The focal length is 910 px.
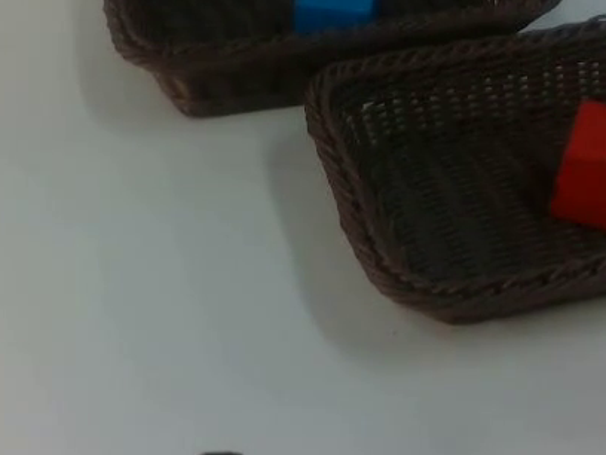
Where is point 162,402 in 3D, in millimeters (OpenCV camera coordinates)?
(-71, 89, 459)

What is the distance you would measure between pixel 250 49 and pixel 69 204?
145 mm

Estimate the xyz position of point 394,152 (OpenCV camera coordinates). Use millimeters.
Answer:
(56, -46, 567)

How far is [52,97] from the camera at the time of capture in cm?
62.8

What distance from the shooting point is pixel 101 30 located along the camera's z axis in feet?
2.236

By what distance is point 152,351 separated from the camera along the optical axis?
481 mm

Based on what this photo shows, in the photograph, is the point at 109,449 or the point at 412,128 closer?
the point at 109,449

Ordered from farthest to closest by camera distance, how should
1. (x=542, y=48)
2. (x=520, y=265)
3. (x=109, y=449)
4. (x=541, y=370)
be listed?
1. (x=542, y=48)
2. (x=520, y=265)
3. (x=541, y=370)
4. (x=109, y=449)

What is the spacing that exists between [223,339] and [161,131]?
178 millimetres

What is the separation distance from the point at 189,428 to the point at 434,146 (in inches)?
9.42

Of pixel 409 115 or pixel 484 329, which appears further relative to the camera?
pixel 409 115

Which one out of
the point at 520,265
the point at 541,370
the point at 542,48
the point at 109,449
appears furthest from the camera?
the point at 542,48

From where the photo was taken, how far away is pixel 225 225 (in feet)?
1.786

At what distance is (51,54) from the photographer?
66.1cm

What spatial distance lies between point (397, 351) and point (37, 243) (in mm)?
221

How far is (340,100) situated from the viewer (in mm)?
543

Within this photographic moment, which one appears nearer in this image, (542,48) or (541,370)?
(541,370)

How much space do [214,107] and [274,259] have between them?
0.132m

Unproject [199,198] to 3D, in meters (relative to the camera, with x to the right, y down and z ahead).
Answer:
(-0.064, -0.018, 0.560)

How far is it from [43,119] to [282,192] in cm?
17.6

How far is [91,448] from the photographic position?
1.444 ft

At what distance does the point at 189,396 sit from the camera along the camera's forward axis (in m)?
0.462

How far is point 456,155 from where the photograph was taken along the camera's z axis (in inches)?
22.31
